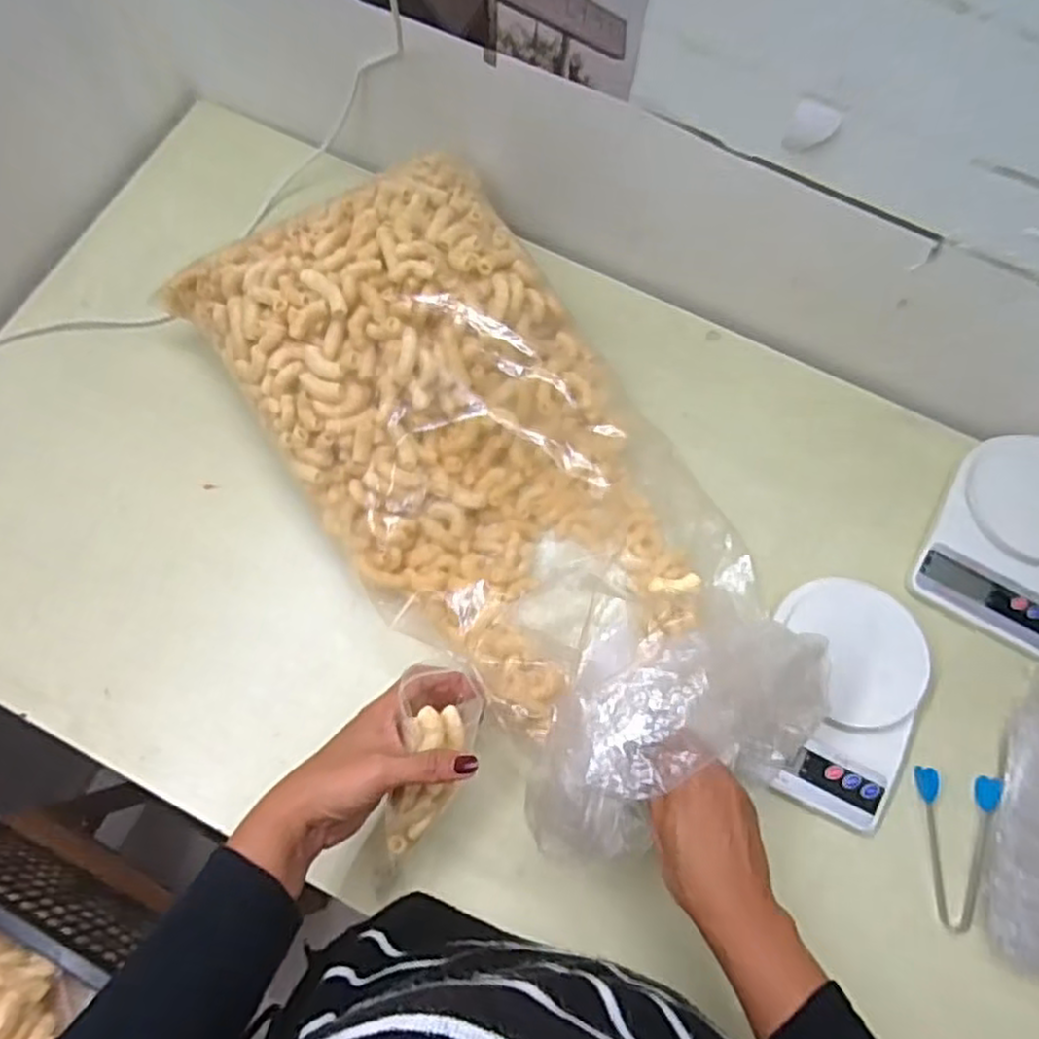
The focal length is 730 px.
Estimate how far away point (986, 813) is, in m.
0.558
